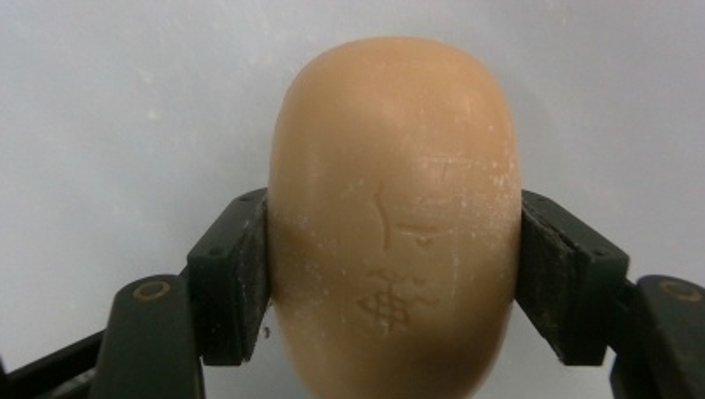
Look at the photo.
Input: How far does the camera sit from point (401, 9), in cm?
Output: 11.0 cm
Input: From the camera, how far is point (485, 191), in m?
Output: 0.077 m
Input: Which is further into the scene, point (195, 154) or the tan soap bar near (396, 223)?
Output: Point (195, 154)
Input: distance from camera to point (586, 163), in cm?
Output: 11.4 cm
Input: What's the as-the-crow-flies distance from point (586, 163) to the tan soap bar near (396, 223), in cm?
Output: 7.6 cm
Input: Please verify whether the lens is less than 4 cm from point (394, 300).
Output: Nope
